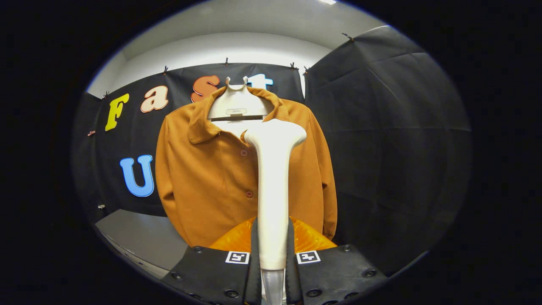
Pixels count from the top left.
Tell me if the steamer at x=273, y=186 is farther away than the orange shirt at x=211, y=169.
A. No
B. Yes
A
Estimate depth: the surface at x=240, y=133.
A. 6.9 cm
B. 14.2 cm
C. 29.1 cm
C
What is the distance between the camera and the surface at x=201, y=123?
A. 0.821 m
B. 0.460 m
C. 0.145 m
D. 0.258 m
D
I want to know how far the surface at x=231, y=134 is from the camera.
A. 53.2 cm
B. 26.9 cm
B
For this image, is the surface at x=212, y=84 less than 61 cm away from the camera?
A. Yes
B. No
B
